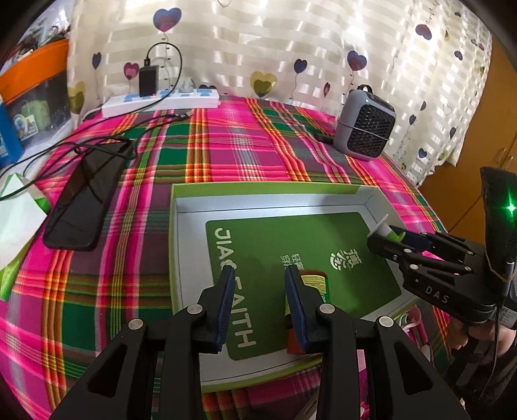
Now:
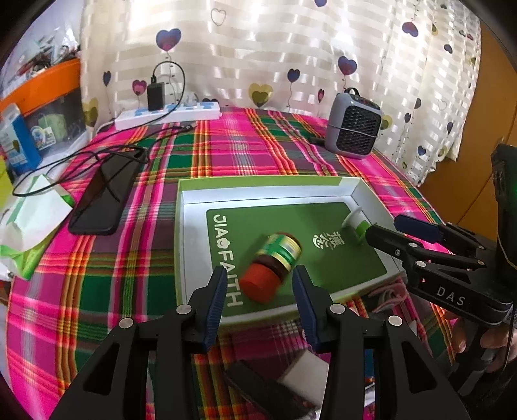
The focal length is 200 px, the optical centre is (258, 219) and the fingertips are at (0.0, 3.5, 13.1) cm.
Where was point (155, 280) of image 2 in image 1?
[147, 314]
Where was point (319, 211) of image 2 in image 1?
[332, 223]
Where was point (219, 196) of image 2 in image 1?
[221, 204]
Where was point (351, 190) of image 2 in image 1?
[365, 199]
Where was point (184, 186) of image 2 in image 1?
[179, 192]
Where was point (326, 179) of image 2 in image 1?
[342, 187]
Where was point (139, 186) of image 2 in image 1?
[124, 186]
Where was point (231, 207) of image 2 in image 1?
[235, 219]
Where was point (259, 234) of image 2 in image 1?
[268, 253]
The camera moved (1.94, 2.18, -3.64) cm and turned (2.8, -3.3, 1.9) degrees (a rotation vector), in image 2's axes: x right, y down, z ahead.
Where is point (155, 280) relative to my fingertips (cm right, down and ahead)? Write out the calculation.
Same point in image 1: (147, 314)
Lens distortion: too large to triangulate
Depth ≈ 14.9 cm
Right of the camera ≈ -8.8 cm
Down from the camera ≈ 5.3 cm
Offset = (right, down, depth) − fingertips = (-8.8, 5.3, 14.9) − (0.0, 3.5, 13.1) = (-8.8, 1.8, 1.8) cm
Between the fingers? no
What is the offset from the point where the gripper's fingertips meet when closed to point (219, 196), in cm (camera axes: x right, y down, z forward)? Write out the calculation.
Same point in image 1: (221, 204)
Lens distortion: small
Without the rotation = (221, 204) rotated by (-2.8, 3.3, -1.9) degrees = (233, 215)
Parallax in y = 215 − 196 = 19 px
Pixels from centre = 215 − 219 = -4 px
Depth = (focal length × move down − pixels from centre × move ahead) ÷ parallax = (200 × 2.18 − (-4) × (-3.64)) ÷ 19 = (436 − 14.56) ÷ 19 = 421.44 ÷ 19 = 22.2 cm
Right of the camera = (x − centre x) × depth ÷ focal length = (219 − 258) × 22.2 ÷ 200 = -4.3 cm
Down from the camera = (y − centre y) × depth ÷ focal length = (196 − 219) × 22.2 ÷ 200 = -2.6 cm
Offset = (right, down, depth) − fingertips = (-4.3, -2.6, 22.2) − (0.0, 3.5, 13.1) = (-4.3, -6.1, 9.1) cm
Between the fingers? no
